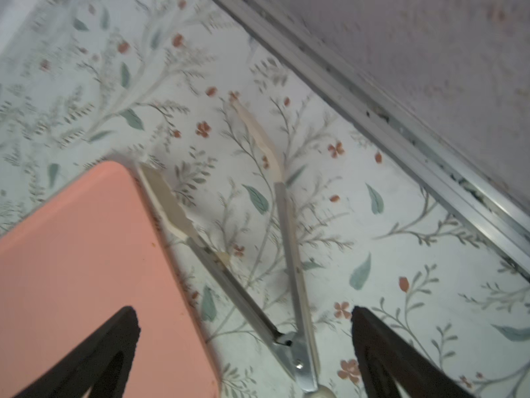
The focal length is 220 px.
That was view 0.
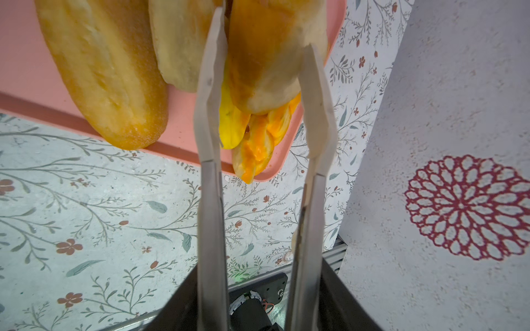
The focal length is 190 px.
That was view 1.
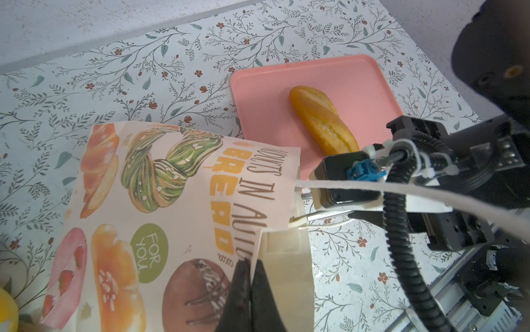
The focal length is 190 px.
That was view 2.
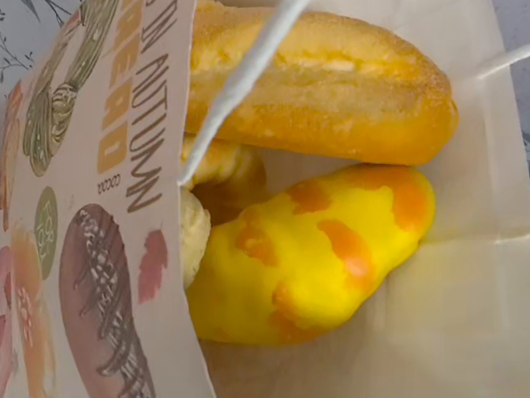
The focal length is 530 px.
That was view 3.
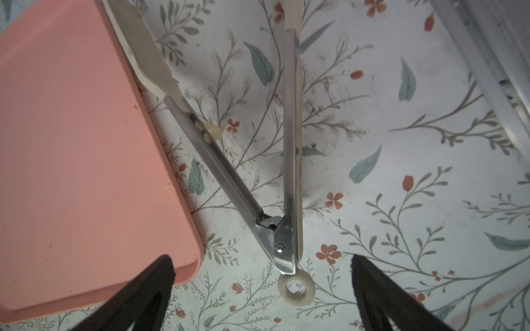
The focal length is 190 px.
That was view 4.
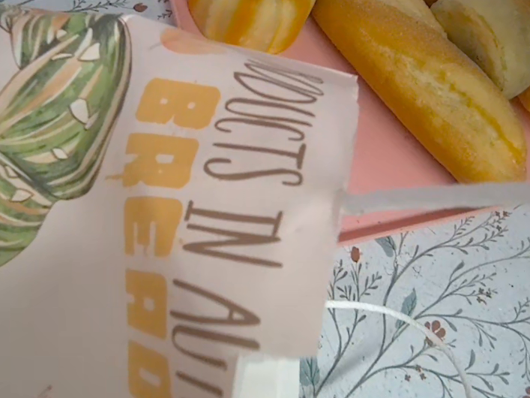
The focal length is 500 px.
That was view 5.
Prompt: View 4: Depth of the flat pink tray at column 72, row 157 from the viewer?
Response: 7.7 inches

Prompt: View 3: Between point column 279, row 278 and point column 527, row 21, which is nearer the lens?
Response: point column 279, row 278

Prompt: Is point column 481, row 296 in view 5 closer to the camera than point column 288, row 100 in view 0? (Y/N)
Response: N

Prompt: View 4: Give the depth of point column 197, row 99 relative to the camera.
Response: 6.4 inches

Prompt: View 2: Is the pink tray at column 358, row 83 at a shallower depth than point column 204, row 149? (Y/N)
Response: N

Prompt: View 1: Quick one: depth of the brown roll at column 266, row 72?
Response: 5.2 inches

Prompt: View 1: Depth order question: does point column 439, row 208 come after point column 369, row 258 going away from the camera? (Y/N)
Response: N

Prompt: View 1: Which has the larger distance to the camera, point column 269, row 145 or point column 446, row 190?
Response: point column 446, row 190

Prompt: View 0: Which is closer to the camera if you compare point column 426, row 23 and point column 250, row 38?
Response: point column 426, row 23

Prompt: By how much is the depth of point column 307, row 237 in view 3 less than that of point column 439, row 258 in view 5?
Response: 4.9 inches

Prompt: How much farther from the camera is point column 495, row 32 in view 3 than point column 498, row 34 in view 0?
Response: 4.5 inches

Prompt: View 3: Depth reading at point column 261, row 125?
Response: 9.4 inches

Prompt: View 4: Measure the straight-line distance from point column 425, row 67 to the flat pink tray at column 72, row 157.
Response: 12.8 inches

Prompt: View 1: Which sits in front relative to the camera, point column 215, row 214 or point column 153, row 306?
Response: point column 215, row 214

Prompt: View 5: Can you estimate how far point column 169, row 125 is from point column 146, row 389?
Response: 2.4 inches

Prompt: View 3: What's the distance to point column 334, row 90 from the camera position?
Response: 9.4 inches

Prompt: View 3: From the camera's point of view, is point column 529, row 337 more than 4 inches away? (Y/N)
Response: Y

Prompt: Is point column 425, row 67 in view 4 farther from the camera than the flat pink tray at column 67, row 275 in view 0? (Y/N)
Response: N

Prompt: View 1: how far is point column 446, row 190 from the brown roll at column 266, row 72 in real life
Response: 16.8 inches

